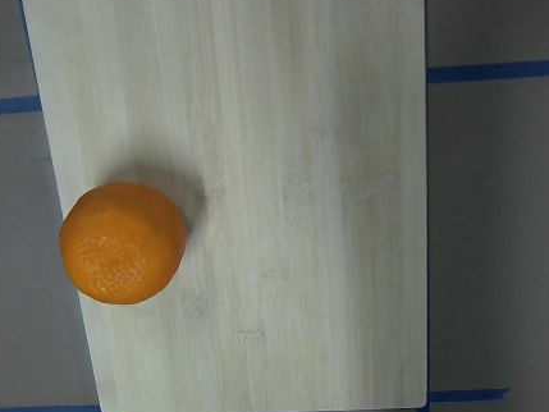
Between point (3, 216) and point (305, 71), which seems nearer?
point (305, 71)

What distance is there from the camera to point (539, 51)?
1.202 ft

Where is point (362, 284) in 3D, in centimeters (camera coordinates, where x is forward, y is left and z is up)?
(40.7, -6.1, -5.5)

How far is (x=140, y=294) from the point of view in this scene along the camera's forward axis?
1.138 ft

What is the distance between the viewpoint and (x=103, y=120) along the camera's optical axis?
15.30 inches

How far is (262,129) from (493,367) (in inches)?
9.60

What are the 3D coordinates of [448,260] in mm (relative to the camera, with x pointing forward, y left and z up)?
(409, -122, -38)

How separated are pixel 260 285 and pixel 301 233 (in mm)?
48

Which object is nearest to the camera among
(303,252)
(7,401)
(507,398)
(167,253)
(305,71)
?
(167,253)

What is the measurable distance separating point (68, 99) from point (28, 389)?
22.9cm

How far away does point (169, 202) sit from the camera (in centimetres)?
37.1

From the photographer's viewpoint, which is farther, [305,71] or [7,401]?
[7,401]

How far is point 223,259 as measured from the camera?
409 millimetres

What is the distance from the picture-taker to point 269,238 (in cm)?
40.2

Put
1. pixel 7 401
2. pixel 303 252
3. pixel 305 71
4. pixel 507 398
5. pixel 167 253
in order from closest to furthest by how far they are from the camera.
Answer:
pixel 167 253 < pixel 305 71 < pixel 303 252 < pixel 507 398 < pixel 7 401

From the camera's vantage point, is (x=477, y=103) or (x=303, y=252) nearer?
(x=477, y=103)

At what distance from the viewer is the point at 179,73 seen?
377 millimetres

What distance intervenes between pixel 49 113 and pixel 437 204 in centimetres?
26.1

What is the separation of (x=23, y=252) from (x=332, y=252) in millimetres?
218

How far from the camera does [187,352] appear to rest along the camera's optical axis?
0.43m

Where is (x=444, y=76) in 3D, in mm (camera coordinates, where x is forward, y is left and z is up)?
(375, -108, 82)

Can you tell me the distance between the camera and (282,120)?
1.248ft

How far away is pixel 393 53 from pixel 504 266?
0.17 m
